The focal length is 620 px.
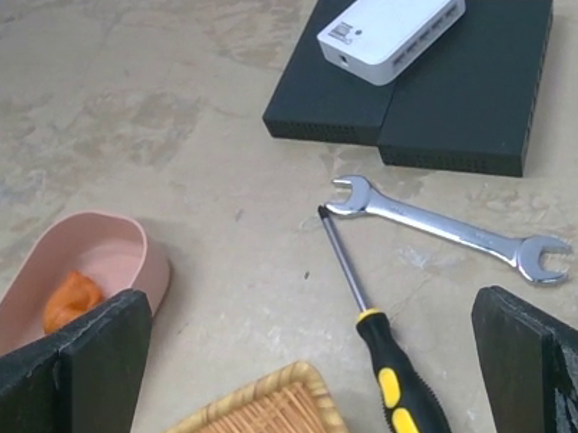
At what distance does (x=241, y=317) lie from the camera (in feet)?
1.396

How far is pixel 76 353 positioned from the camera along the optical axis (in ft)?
0.342

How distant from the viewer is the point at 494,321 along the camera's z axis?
131 mm

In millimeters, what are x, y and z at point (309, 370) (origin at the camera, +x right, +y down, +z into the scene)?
(11, 84, 339)

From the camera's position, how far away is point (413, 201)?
0.431 meters

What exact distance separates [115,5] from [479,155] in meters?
0.478

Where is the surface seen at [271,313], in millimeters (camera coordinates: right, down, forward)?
(-11, 65, 420)

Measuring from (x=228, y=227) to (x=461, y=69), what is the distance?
0.208 metres

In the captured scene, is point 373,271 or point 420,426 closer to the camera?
point 420,426

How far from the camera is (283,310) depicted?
418mm

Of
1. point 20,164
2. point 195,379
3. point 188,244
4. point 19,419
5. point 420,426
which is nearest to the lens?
point 19,419

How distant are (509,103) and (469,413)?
0.686 feet

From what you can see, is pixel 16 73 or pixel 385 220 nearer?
pixel 385 220

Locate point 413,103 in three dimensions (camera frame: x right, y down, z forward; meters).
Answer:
(0.091, -0.082, 0.448)

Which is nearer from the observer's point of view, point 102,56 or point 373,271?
point 373,271

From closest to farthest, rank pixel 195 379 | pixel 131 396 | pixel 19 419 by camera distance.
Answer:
pixel 19 419 < pixel 131 396 < pixel 195 379

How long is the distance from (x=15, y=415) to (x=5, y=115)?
0.633m

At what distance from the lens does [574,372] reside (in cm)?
9.0

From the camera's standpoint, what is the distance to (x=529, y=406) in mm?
108

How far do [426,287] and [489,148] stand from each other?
0.333ft

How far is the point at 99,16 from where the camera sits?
0.698 metres

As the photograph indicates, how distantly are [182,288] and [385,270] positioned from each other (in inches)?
5.81

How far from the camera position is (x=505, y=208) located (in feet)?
1.329
